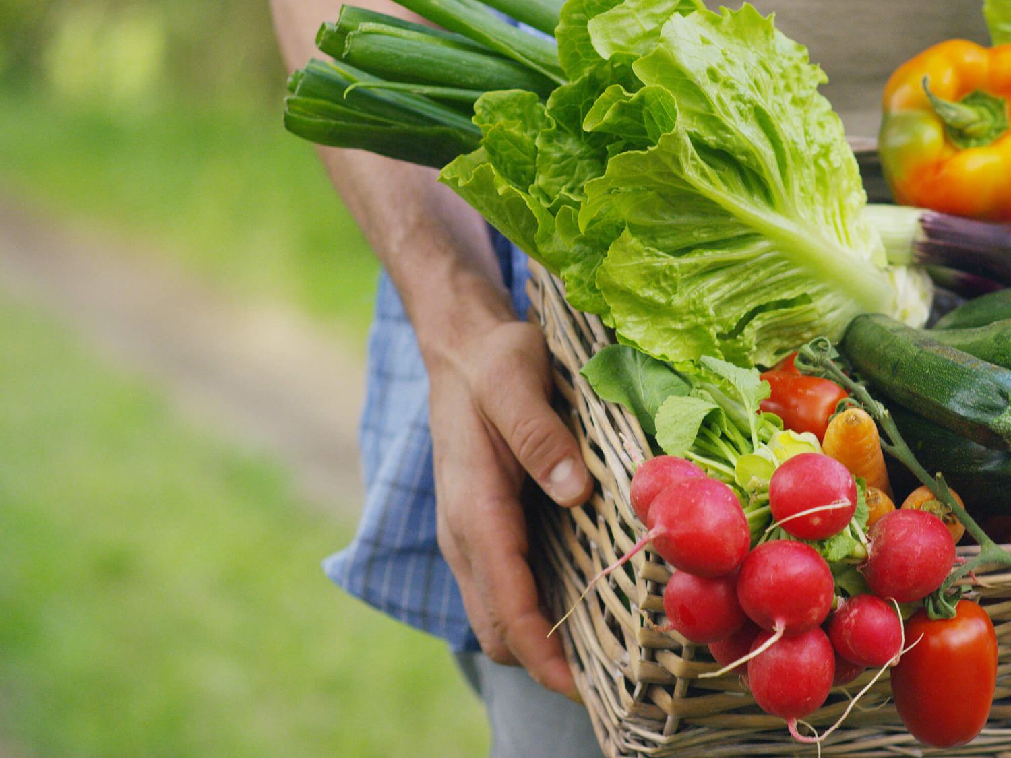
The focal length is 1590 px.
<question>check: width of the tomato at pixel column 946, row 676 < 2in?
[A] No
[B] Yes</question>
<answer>[B]</answer>
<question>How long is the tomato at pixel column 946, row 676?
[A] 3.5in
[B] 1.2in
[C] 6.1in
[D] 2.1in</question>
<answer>[D]</answer>
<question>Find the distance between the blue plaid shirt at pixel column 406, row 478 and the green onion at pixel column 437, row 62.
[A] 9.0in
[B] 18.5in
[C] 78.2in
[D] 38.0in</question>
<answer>[A]</answer>
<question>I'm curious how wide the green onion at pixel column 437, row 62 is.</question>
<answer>0.7in</answer>
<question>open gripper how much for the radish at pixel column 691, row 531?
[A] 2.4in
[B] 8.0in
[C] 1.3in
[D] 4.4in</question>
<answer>[C]</answer>
